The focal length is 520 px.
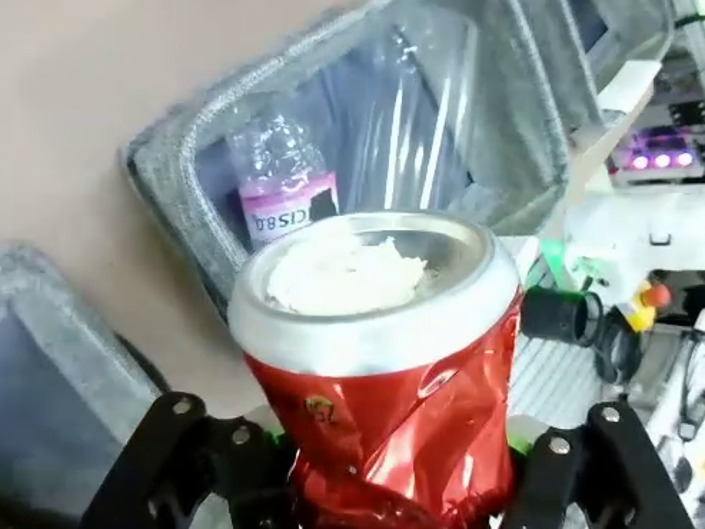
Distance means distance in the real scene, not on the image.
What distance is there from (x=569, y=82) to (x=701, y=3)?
4.039ft

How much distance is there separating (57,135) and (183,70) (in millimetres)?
95

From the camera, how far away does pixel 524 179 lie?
1.457ft

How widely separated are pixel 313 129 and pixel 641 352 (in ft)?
2.748

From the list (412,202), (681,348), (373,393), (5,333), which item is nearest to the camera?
(373,393)

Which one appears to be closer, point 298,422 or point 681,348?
point 298,422

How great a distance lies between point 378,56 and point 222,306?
0.228m

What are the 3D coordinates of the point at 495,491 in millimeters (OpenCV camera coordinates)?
(27, 44, 91)

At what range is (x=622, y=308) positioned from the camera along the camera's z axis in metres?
0.812

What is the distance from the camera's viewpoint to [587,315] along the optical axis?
697 mm

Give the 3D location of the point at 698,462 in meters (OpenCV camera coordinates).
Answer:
(0.830, 0.486, 0.991)

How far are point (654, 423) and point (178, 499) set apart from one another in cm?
97.8

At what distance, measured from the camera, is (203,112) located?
0.732ft

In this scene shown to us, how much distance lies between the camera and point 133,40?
300mm

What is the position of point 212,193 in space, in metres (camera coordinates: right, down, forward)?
(-0.091, -0.046, 0.327)

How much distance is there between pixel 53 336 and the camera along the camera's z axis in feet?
0.658

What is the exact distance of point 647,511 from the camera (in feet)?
0.261

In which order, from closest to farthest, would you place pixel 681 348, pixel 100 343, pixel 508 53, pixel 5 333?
pixel 100 343
pixel 5 333
pixel 508 53
pixel 681 348

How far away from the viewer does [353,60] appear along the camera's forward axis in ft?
1.245

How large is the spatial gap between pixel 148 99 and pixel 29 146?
0.276 feet

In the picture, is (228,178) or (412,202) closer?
(228,178)

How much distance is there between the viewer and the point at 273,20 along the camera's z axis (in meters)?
0.353

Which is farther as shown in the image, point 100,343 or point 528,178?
point 528,178
